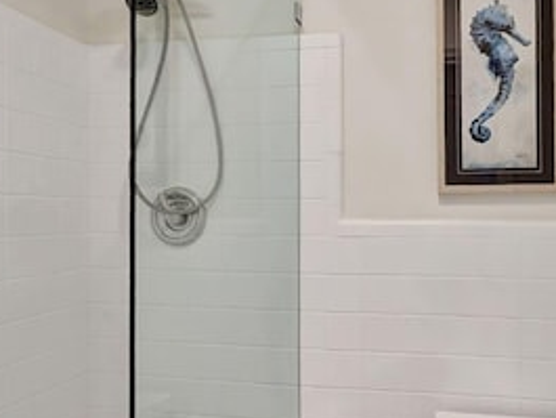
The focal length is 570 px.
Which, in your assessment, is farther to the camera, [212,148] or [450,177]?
[450,177]

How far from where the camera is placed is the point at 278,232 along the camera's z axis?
1446mm

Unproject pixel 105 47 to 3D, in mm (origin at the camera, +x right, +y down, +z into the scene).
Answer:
(-545, -523, 1941)

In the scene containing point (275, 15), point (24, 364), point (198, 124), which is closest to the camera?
point (198, 124)

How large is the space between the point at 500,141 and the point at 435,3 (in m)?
0.42

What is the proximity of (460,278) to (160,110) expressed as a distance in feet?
3.15

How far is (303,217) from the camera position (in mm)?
1629

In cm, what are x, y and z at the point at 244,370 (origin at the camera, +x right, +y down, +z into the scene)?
(-7, 35, 125)

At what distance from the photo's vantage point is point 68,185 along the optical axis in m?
1.89

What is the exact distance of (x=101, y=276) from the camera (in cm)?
193

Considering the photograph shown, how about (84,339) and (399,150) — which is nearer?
(399,150)

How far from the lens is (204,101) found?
3.45 feet

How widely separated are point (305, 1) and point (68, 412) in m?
1.45

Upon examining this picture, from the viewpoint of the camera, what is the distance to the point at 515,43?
1482mm

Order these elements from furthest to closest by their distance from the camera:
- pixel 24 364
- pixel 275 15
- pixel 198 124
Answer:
pixel 24 364, pixel 275 15, pixel 198 124

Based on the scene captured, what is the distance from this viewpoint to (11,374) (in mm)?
1669

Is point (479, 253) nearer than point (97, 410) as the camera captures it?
Yes

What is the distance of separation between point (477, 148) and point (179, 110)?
89 centimetres

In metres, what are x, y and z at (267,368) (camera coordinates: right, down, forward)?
(-0.02, 0.38, 1.37)

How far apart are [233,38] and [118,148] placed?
87 cm

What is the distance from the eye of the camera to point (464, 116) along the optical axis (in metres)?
1.51

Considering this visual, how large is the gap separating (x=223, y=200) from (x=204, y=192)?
0.27ft

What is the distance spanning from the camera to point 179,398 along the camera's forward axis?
97cm
